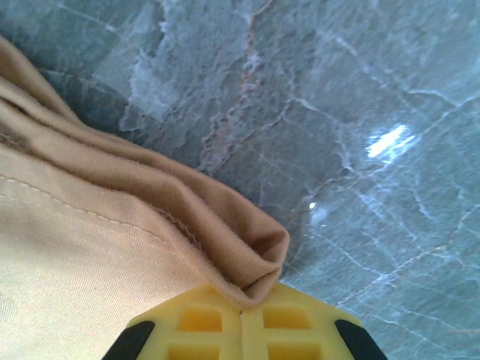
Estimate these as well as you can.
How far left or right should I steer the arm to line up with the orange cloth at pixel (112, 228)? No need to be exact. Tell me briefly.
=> About 4 cm left.
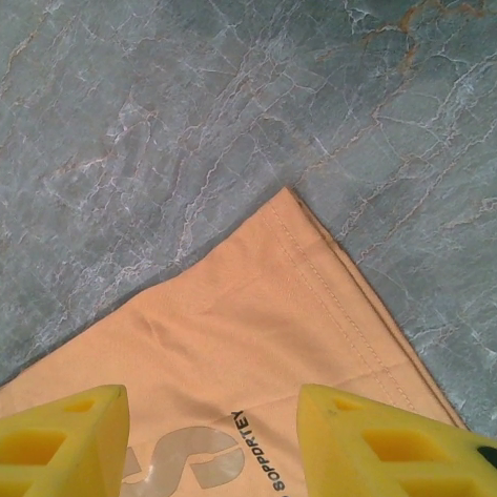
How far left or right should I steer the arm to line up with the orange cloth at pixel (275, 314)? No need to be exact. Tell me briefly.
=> About 3 cm right.
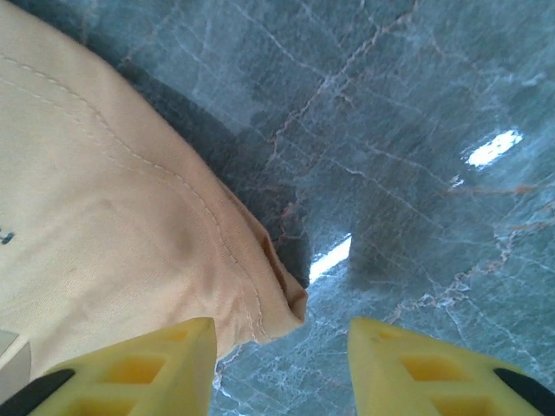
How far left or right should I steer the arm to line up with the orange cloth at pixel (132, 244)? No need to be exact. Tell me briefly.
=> About 5 cm left.
